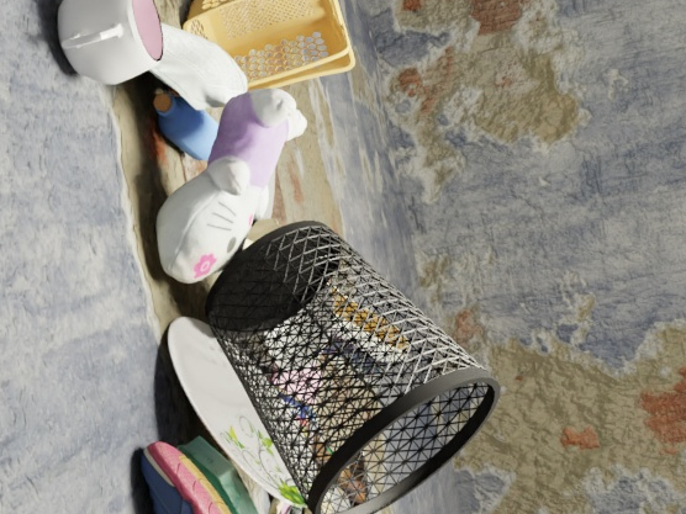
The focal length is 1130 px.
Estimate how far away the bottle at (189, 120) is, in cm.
119.2
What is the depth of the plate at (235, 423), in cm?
113.6
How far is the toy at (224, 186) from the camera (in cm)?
112.1
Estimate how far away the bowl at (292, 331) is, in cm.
137.0
